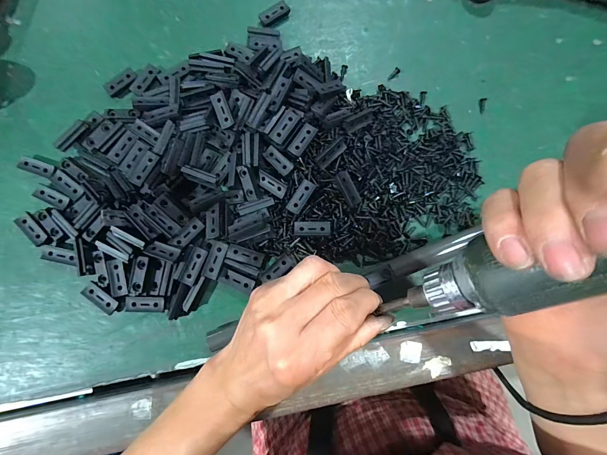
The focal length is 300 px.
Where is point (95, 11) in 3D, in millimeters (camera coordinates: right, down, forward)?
(-226, -235, 325)

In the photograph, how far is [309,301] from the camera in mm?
186

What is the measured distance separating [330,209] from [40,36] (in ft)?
1.188

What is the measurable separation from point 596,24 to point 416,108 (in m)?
0.265

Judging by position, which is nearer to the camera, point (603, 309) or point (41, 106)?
point (603, 309)

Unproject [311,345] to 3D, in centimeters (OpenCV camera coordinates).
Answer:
(0.5, 6.8, 17.2)

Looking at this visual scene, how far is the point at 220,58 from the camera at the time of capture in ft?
1.013

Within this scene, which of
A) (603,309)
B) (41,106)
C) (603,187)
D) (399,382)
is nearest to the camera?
(603,187)

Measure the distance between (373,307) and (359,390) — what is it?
130mm

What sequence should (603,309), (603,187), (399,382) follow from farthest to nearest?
(399,382)
(603,309)
(603,187)

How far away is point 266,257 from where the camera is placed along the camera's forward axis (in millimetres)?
295

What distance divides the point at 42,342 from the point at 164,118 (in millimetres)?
240

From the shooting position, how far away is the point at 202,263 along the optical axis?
0.278 meters

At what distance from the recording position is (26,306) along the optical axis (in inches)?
11.00

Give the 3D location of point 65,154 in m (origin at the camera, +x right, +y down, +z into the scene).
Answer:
(-0.235, -0.072, 0.295)

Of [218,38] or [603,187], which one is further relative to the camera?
[218,38]

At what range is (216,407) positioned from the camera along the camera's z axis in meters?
0.209

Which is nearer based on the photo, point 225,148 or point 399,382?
point 399,382

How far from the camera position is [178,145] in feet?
0.927

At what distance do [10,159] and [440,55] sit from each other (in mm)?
476

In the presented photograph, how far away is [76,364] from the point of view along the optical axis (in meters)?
0.276

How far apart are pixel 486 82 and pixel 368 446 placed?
43.2 centimetres

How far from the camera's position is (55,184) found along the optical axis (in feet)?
0.957
